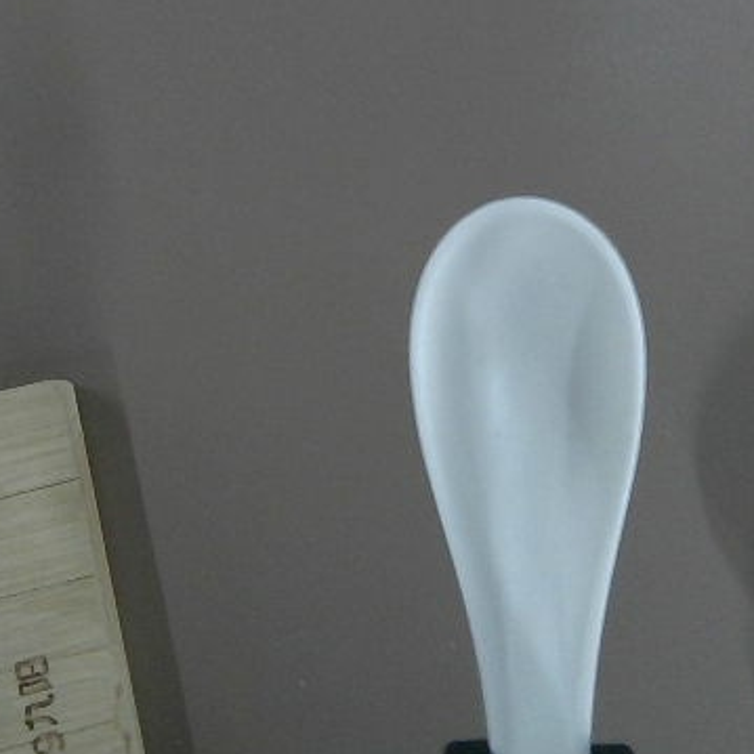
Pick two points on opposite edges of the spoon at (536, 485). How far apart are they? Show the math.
True span ≈ 3.2 cm
Endpoints: (431, 485), (631, 485)
Span in the image = 631 - 431 = 200 px
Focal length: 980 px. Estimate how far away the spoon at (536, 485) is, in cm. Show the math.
Depth = focal length · true span / span in the image = 980 · 3.2 / 200 = 15.7 cm
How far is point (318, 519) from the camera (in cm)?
33.4
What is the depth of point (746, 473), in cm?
34.9
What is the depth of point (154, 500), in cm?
32.9
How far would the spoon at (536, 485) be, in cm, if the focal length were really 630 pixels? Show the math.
Depth = focal length · true span / span in the image = 630 · 3.2 / 200 = 10.1 cm
